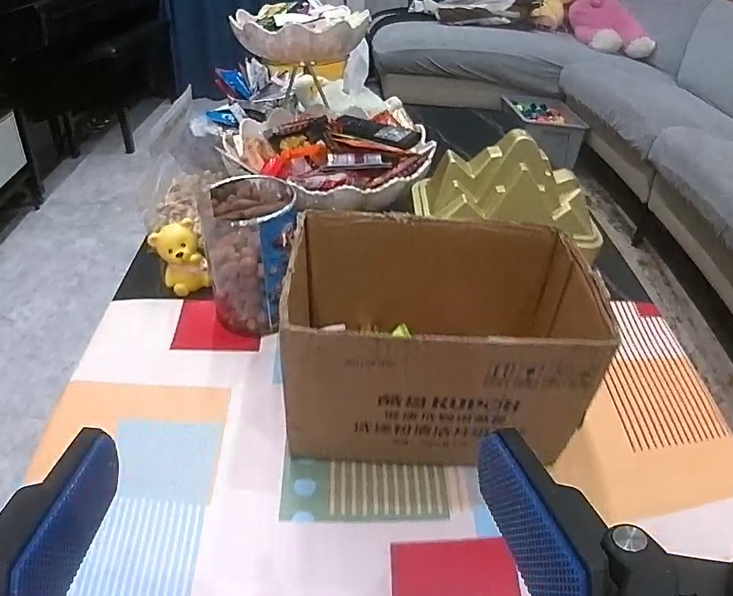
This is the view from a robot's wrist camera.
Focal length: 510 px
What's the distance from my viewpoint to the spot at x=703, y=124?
123.8 centimetres.

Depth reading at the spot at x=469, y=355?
32.0 centimetres.

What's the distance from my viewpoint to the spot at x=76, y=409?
42.3 centimetres.

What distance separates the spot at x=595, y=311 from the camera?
35.4 centimetres.

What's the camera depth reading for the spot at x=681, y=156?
108.9 centimetres.

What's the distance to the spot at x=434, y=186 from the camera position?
52.7 centimetres.

